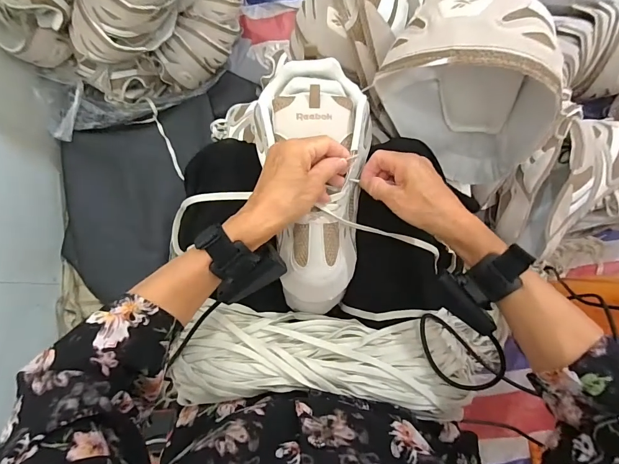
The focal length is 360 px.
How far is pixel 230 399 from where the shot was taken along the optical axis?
0.402 m

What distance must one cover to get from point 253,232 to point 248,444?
6.63 inches

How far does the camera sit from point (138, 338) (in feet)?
0.901

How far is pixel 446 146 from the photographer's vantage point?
1.669 feet

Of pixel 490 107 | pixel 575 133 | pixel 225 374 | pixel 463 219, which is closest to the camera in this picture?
pixel 463 219

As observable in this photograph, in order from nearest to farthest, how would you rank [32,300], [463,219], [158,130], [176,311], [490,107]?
1. [176,311]
2. [463,219]
3. [490,107]
4. [32,300]
5. [158,130]

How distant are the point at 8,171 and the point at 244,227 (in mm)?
615

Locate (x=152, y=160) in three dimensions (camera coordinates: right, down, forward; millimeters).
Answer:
(-331, -151, 743)

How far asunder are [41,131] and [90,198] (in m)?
0.173

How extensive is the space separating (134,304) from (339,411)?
0.649 feet

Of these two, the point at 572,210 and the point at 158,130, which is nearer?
the point at 572,210

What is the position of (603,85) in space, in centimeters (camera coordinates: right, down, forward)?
(56.6, -28.3, 70.5)

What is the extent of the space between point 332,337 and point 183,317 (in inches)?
7.15

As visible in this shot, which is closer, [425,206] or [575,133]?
[425,206]

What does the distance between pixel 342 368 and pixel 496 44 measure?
338 mm

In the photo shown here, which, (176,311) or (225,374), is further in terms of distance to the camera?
(225,374)

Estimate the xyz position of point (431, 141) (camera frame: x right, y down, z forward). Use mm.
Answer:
(166, -124, 494)

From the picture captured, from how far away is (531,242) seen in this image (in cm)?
68.4

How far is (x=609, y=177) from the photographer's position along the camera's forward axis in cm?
58.3

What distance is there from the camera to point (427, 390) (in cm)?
37.5

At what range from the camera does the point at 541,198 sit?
2.357 feet

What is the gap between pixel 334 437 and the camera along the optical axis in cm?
29.3

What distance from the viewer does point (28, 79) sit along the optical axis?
67.6 cm
